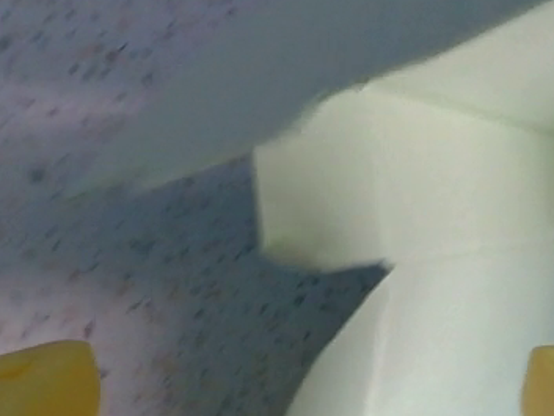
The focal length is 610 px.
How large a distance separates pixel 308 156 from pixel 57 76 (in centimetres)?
8.5

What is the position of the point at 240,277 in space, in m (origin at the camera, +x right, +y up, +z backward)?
(-0.011, -0.021, -0.194)

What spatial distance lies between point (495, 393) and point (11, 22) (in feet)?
0.567

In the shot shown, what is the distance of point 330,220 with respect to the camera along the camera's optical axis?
0.120m

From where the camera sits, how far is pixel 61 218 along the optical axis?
0.162 meters

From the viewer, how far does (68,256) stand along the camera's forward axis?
16.3 cm

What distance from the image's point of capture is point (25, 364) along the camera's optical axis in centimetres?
8.5

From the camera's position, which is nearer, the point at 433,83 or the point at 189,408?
the point at 433,83

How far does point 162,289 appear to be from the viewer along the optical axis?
0.584 feet

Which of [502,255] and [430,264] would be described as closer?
[430,264]

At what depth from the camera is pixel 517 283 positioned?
0.189 meters

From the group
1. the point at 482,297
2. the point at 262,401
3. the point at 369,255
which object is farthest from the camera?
the point at 262,401

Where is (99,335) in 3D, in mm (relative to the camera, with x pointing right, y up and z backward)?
(-46, -33, -166)

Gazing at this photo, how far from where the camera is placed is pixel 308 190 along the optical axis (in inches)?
4.58

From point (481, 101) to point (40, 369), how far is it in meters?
0.123

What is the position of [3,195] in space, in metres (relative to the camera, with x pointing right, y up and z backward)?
(-0.068, 0.003, -0.154)

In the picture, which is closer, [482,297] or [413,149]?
[413,149]

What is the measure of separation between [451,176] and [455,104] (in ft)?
0.062

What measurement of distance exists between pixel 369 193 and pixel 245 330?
0.270ft

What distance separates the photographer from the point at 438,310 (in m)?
0.152

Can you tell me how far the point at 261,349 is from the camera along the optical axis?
19.6 cm

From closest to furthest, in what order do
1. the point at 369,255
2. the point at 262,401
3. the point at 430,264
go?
the point at 369,255 → the point at 430,264 → the point at 262,401
